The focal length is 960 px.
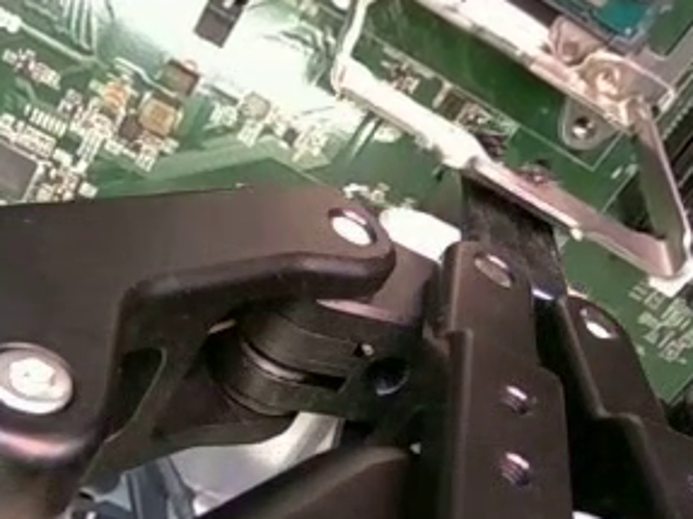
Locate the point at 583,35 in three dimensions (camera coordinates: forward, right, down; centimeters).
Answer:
(18.6, 4.6, -4.4)

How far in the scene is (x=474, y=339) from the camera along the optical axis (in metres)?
0.103

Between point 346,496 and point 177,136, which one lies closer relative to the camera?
point 346,496

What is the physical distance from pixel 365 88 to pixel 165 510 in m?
0.093

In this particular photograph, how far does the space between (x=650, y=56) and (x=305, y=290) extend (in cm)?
10.9

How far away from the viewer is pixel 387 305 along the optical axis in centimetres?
12.1

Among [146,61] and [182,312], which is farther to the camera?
[146,61]

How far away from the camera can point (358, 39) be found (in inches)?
7.62

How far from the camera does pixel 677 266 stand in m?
0.186

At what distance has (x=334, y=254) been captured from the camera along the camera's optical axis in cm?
11.3

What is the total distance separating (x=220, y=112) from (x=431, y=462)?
13.3 centimetres

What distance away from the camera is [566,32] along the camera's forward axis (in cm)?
18.6

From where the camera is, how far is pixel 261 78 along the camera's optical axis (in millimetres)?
199

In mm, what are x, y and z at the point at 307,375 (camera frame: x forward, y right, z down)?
(116, -5, 14)

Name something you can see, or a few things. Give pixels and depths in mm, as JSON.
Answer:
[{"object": "silver cpu cover", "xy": [472, 13], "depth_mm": 184}]

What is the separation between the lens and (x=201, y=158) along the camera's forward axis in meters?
0.209

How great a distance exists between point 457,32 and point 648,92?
0.132 feet

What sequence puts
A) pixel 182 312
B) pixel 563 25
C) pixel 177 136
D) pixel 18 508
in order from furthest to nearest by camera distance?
pixel 177 136
pixel 563 25
pixel 182 312
pixel 18 508
